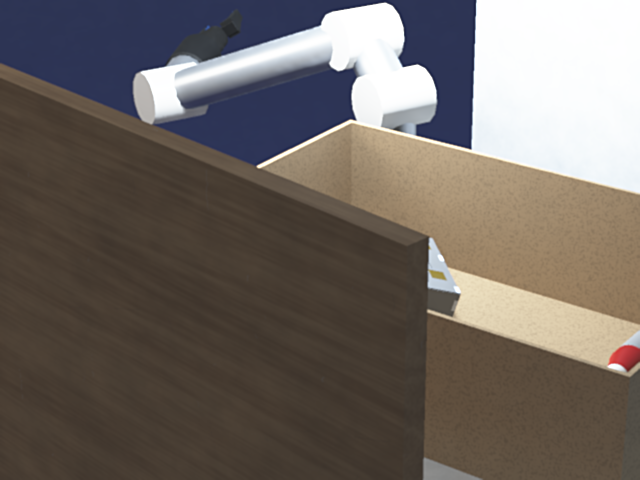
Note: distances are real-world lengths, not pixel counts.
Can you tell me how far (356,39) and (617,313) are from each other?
1.643 feet

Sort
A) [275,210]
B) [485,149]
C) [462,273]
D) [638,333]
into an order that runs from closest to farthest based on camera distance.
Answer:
[275,210] → [638,333] → [462,273] → [485,149]

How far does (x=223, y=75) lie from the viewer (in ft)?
7.35

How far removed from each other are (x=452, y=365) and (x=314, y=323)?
55.8cm

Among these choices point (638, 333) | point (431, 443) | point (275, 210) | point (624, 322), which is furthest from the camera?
point (624, 322)

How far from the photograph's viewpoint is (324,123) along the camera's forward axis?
16.209ft

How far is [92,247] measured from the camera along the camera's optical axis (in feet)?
4.11

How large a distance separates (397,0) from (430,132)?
1.40 metres

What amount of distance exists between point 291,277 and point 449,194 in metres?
0.98

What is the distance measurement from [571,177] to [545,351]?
17.16 inches

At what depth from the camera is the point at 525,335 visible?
1915 mm

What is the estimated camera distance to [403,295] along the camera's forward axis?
3.288 ft

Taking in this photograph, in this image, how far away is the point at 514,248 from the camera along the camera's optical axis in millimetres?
2010

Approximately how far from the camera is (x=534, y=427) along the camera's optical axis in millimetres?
1577

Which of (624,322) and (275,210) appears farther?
(624,322)

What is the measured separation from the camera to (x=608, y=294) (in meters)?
1.95

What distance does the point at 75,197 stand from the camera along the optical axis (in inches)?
49.11

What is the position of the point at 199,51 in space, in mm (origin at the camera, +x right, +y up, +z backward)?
(-177, 277, -2372)

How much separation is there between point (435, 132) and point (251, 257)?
12.455 ft

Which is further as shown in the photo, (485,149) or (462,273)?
(485,149)

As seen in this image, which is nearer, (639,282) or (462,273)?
(639,282)

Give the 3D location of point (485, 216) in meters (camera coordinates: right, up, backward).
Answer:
(0.207, 0.029, -2.020)

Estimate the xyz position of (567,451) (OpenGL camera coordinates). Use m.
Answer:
(0.240, -0.205, -1.563)
